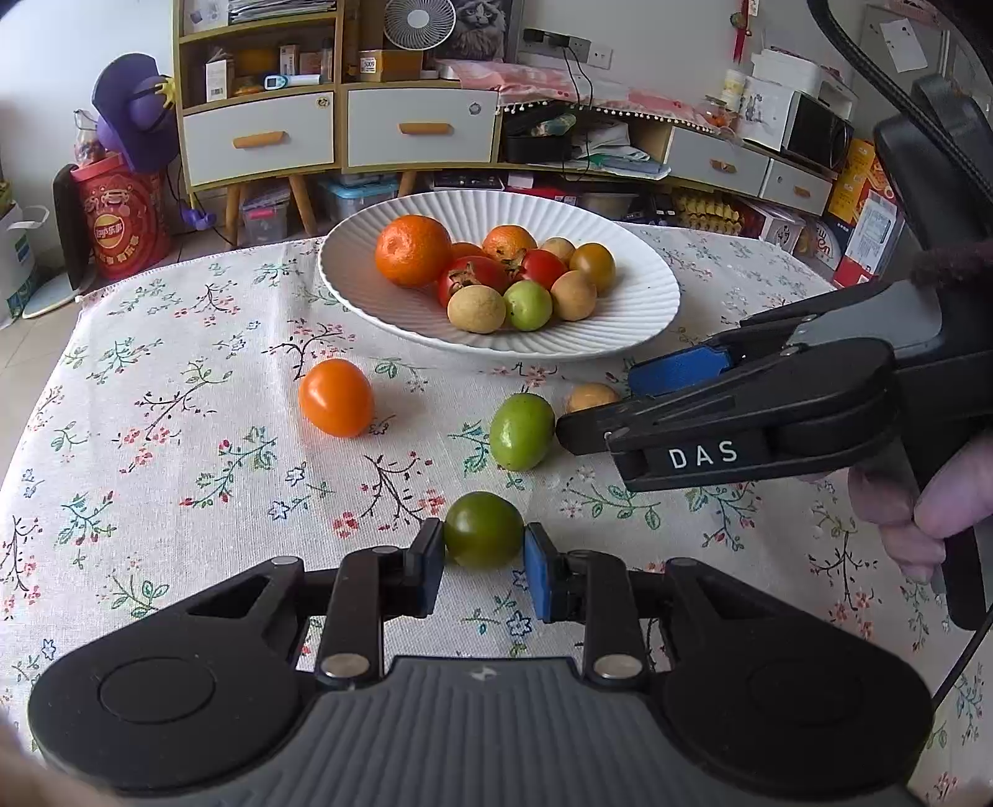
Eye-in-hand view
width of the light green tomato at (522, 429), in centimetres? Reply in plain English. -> The breadth of the light green tomato at (522, 429) is about 2.6cm.
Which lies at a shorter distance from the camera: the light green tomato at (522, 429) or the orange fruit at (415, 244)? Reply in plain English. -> In the comparison between the light green tomato at (522, 429) and the orange fruit at (415, 244), the closer to the camera is the light green tomato.
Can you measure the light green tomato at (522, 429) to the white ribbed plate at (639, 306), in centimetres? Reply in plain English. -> The light green tomato at (522, 429) and the white ribbed plate at (639, 306) are 11.2cm apart.
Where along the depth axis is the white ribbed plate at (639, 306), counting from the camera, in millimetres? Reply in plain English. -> The white ribbed plate at (639, 306) appears at a camera distance of 238mm.
